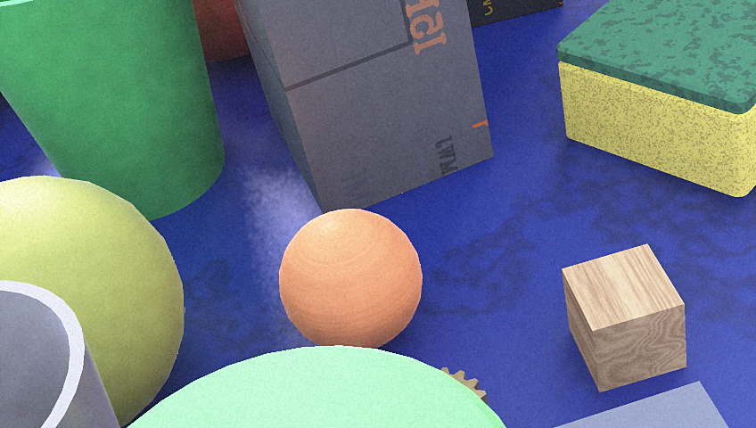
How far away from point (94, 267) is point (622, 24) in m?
0.191

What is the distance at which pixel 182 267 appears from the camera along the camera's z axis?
375 mm

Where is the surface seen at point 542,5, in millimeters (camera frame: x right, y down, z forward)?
(69, -87, 450)

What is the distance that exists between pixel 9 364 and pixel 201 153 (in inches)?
6.32

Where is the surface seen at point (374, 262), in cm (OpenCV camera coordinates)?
(-0.1, 1.4, 30.0)

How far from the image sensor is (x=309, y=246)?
305 mm

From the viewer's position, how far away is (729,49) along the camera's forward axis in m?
0.336

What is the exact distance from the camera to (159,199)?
392 millimetres

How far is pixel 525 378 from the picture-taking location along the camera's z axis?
305mm

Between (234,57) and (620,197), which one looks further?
(234,57)

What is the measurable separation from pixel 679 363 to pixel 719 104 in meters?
0.081

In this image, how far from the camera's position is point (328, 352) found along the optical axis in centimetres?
16.9

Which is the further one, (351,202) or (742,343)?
(351,202)

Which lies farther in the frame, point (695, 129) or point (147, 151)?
point (147, 151)

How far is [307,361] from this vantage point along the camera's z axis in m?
0.169

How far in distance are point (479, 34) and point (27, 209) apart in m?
0.223

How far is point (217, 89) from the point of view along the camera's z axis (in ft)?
1.507
